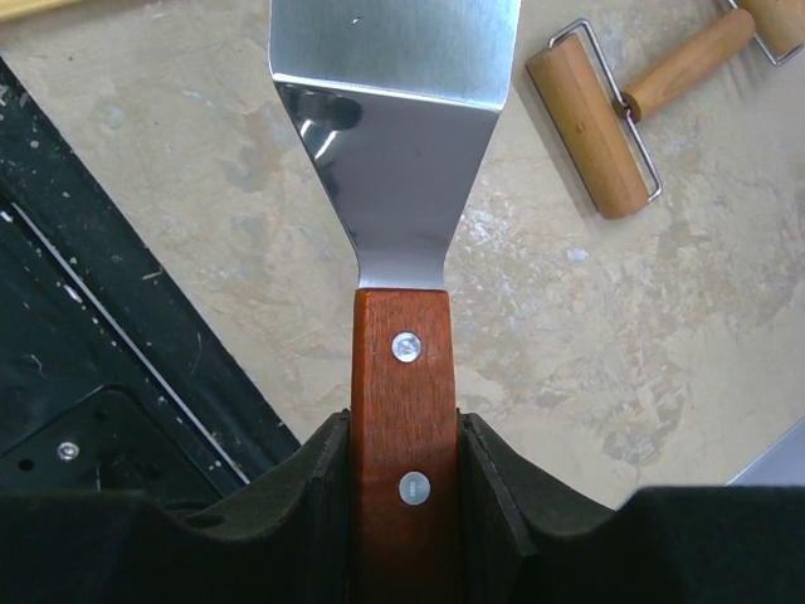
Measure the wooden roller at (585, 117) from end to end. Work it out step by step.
Real size ~ 10.3 cm
Endpoints: (551, 49), (632, 212)
Size in the image = sqrt((632 - 551)**2 + (212 - 49)**2) = 182 px
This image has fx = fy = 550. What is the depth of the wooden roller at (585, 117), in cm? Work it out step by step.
Distance = focal length * real size / size in the image = 550 * 10.3 / 182 = 31.1 cm
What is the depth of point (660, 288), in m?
0.375
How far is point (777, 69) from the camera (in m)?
0.368
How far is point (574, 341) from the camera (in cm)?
36.1
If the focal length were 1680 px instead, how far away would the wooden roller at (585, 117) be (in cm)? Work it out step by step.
Distance = focal length * real size / size in the image = 1680 * 10.3 / 182 = 95.1 cm
